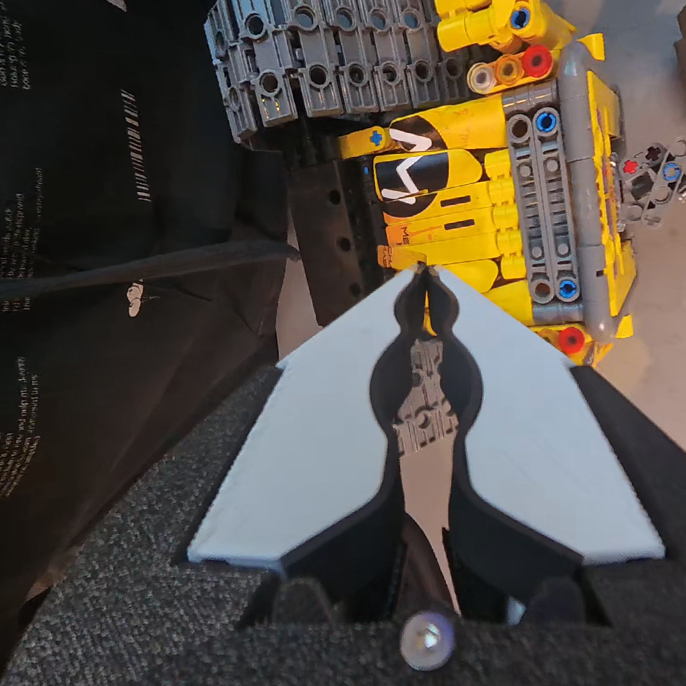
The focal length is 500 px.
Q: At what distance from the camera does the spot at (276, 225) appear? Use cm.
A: 30.7 centimetres
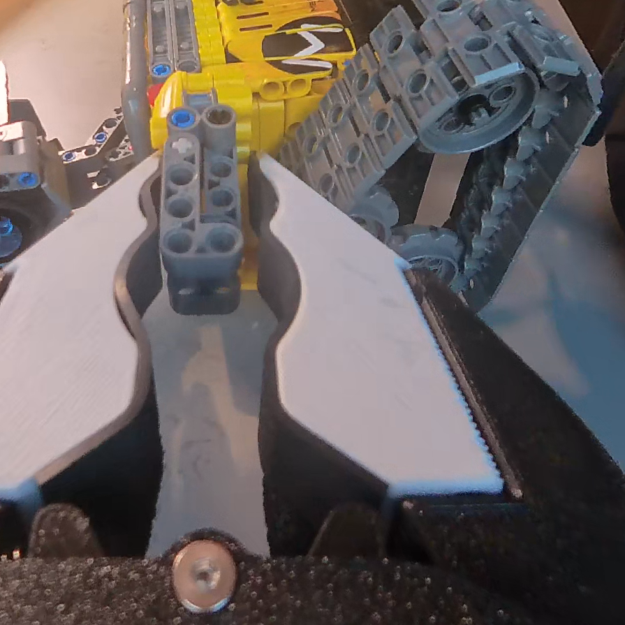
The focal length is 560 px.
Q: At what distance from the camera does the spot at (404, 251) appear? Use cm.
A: 17.4 centimetres
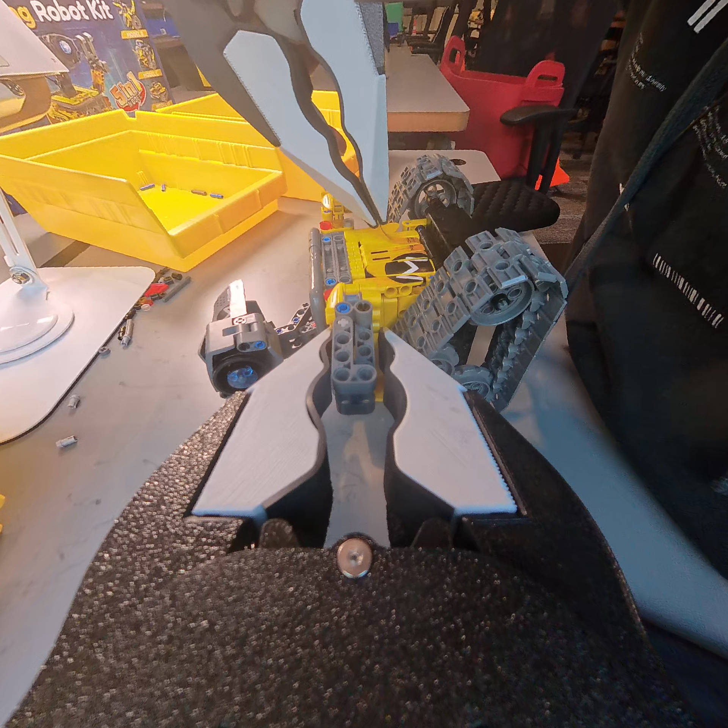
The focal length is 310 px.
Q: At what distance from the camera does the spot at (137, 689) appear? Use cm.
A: 3.9 centimetres
